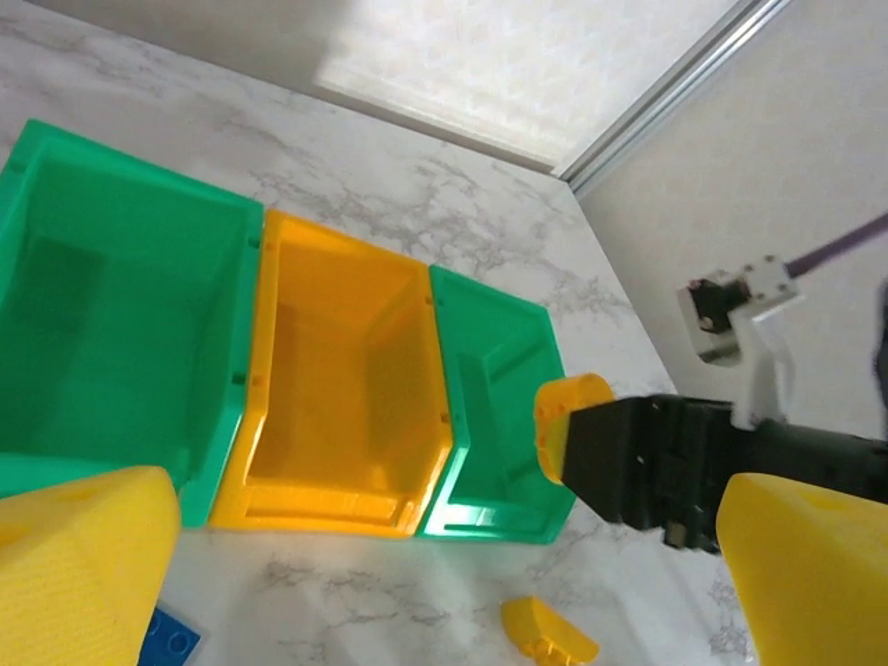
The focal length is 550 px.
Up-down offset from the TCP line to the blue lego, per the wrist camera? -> Down by 0.166 metres.
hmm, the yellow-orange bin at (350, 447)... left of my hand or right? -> Left.
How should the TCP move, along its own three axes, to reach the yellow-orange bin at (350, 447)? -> Left by 0.066 metres, down by 0.175 metres, forward by 0.209 metres.
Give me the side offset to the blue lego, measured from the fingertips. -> Left by 0.123 metres.
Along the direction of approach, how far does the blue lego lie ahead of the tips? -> 0.068 metres.
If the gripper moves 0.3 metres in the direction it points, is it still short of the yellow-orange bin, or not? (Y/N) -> N.
